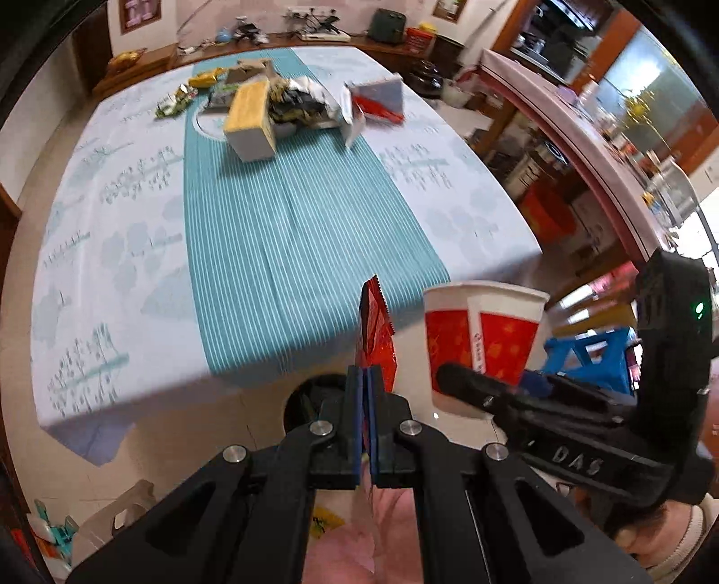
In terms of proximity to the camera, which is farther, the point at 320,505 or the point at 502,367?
the point at 320,505

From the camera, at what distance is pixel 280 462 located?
6.5cm

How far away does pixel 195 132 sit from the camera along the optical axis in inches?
10.40

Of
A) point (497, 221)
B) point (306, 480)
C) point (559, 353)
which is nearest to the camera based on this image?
point (306, 480)

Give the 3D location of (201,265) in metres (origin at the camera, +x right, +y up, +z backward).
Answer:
(-0.133, 0.033, -0.207)

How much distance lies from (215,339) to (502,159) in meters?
1.625

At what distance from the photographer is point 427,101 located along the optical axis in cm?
152.5

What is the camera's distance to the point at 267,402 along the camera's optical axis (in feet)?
2.500

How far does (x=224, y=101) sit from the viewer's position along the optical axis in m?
0.286

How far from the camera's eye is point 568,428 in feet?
0.218

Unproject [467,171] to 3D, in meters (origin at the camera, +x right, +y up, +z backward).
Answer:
(0.151, 0.183, -0.330)

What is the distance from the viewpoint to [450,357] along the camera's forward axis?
0.470ft

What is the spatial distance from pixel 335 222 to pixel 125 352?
22.3 cm

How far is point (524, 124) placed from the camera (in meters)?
1.421

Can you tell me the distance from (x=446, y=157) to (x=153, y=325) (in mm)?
393

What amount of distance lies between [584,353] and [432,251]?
1127 millimetres

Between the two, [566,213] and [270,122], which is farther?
[566,213]
